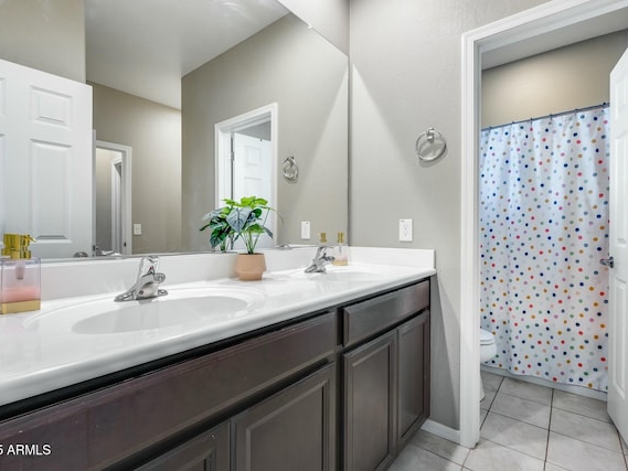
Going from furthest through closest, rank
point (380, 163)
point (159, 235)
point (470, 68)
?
point (380, 163) → point (470, 68) → point (159, 235)

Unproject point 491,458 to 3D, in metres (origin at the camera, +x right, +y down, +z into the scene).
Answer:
(0.82, 1.02, 1.48)

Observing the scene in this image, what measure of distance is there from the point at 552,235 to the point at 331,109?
67.7 inches

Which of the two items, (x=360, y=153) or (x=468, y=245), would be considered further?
(x=360, y=153)

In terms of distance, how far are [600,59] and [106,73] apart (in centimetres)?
294

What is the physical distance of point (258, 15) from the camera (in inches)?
61.5

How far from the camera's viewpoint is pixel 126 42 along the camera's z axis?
3.77 feet

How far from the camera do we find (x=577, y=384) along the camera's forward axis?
2.08 m

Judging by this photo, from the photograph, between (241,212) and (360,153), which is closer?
(241,212)

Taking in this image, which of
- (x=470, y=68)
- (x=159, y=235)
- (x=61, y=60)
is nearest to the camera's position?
(x=61, y=60)

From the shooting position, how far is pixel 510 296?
237 cm

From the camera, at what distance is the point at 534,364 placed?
7.34 feet

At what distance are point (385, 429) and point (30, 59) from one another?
1681 millimetres

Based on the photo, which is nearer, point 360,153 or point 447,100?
point 447,100

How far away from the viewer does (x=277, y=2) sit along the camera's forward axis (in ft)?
5.29

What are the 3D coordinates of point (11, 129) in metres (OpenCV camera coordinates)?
(-0.81, -0.29, 0.92)

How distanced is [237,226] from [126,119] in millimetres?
526

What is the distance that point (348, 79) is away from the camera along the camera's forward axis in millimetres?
2037

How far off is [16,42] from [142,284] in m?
0.74

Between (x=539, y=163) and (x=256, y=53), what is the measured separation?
2.01 meters

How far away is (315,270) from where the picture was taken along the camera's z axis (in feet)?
5.38

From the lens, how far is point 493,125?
8.58 feet

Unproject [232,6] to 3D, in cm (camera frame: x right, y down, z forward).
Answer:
(-35, -100, 145)
